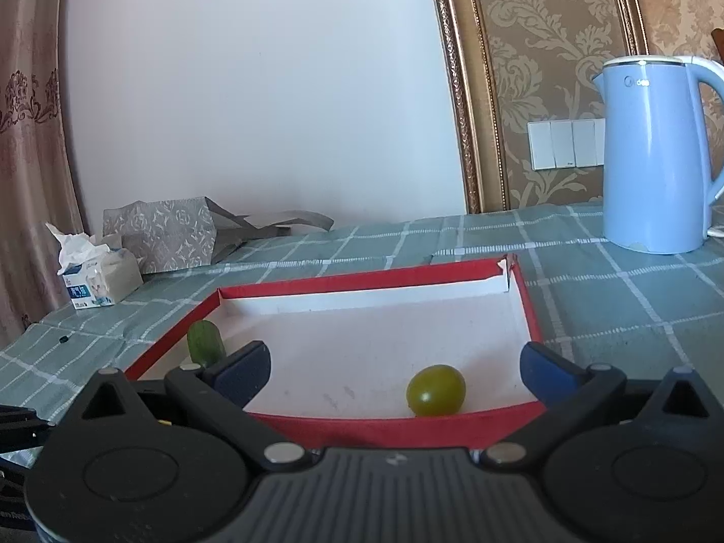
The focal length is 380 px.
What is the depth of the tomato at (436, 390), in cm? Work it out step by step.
Physical span ≈ 3.5 cm
Edge pixels: (405, 390), (466, 390)
Span in the image = 466 - 405 = 61 px
Depth = focal length * physical span / span in the image = 380 * 3.5 / 61 = 21.8 cm
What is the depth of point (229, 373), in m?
0.098
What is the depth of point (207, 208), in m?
0.564
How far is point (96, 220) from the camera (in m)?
1.003
